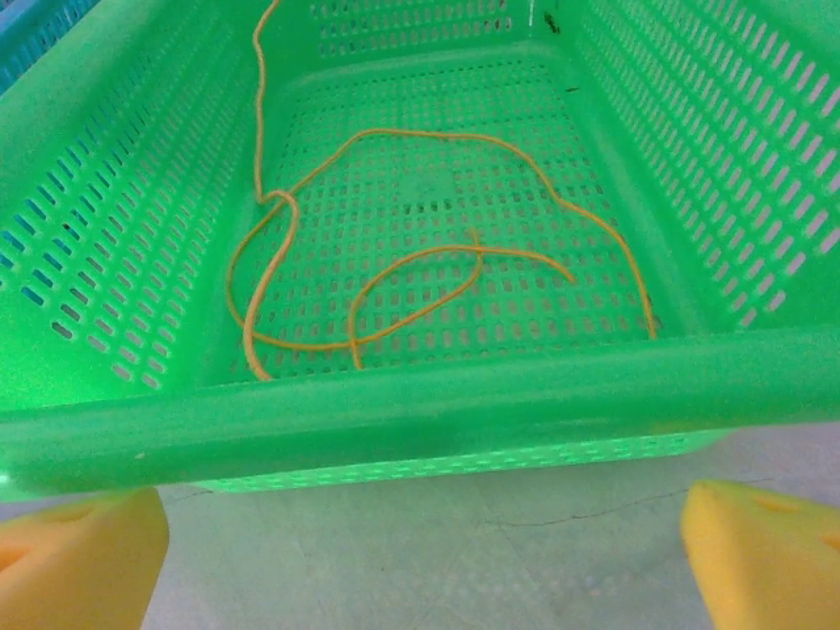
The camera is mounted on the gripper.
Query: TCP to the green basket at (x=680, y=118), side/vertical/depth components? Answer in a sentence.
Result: It's 10.5 centimetres right, 5.3 centimetres up and 15.2 centimetres forward.
